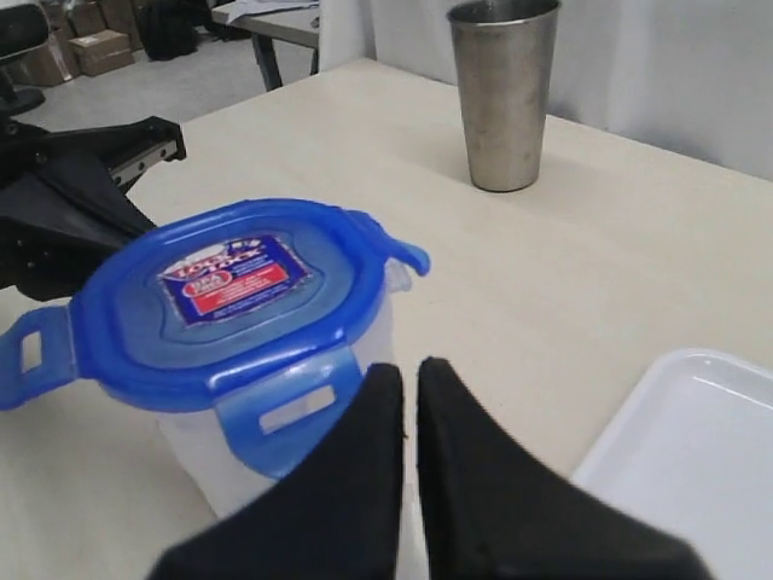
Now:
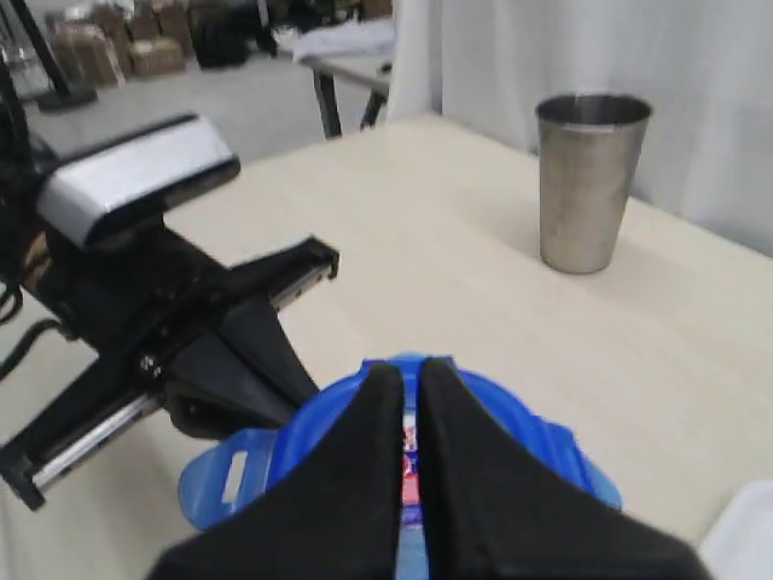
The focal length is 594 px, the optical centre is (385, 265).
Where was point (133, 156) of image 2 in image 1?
out of view
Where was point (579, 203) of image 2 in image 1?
[497, 112]
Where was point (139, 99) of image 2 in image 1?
[87, 93]
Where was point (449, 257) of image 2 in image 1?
[379, 187]
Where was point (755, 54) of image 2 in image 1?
out of view
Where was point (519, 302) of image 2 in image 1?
[447, 220]
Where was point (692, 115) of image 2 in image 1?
[607, 20]
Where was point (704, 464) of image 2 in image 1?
[624, 344]
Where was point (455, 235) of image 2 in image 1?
[386, 166]
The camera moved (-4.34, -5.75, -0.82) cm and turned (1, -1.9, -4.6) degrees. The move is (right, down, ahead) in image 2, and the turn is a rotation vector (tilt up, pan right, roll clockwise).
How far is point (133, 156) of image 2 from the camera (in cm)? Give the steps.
In image 1: out of view, so can't triangulate
Estimated depth ≈ 23.2 cm
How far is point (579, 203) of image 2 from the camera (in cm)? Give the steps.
In image 1: (497, 112)
Lens distortion: small
Without the rotation = (497, 112) rotated by (-1, 1.9, 4.6) degrees = (529, 132)
Shift in y = 132 - 203 = -71 px
Pixels from centre = 132 - 265 = -133 px
Depth = (focal length * move down - pixels from centre * move ahead) / shift = (594 * (-5.75) - (-133) * (-0.82)) / (-71) = (-3415.5 - 109.06) / (-71) = -3524.56 / (-71) = 49.6 cm
